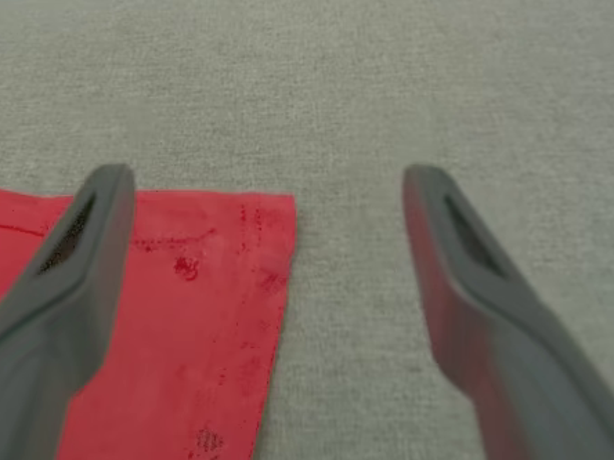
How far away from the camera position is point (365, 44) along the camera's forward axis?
0.301m

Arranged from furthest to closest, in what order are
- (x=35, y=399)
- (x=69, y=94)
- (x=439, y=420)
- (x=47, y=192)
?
(x=69, y=94)
(x=47, y=192)
(x=439, y=420)
(x=35, y=399)

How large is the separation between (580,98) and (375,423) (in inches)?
6.10

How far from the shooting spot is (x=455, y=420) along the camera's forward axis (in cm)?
18.5

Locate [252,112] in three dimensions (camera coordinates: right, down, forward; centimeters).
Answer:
(-2.2, -4.8, 27.1)

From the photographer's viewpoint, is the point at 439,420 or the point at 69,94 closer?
the point at 439,420

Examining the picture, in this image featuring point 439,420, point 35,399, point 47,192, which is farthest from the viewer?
point 47,192

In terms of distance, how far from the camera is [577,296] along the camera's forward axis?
207 millimetres

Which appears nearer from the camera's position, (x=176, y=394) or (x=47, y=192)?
(x=176, y=394)

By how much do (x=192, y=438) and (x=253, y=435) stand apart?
0.052 ft

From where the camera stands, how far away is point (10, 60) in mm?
318

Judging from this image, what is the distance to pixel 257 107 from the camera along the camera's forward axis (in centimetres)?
27.3

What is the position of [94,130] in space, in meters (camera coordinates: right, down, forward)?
(-0.087, -0.041, 0.269)

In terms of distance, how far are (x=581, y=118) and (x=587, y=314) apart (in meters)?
0.088

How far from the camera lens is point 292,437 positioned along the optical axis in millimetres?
184

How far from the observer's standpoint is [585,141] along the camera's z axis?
0.814 ft

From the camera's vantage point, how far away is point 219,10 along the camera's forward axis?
0.342 meters

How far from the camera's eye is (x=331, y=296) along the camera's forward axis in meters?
0.210

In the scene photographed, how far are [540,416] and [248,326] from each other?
137 mm

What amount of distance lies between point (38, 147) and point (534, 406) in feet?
0.787

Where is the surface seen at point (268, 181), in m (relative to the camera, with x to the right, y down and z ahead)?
(-0.014, -0.018, 0.243)

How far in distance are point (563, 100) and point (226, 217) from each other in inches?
5.54

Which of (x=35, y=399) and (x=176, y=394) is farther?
(x=176, y=394)
